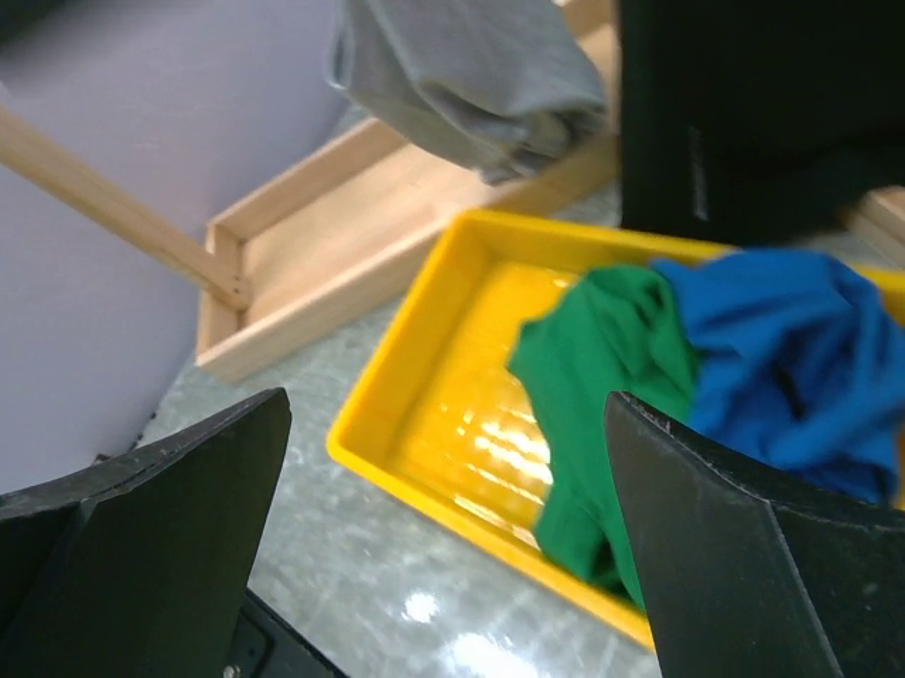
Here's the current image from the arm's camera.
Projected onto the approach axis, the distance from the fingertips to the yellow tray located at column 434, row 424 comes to 0.169 m.
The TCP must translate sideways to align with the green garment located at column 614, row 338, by 0.100 m to the right.
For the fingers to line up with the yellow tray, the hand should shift 0.021 m to the left.
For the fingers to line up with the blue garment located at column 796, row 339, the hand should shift 0.184 m to the right.
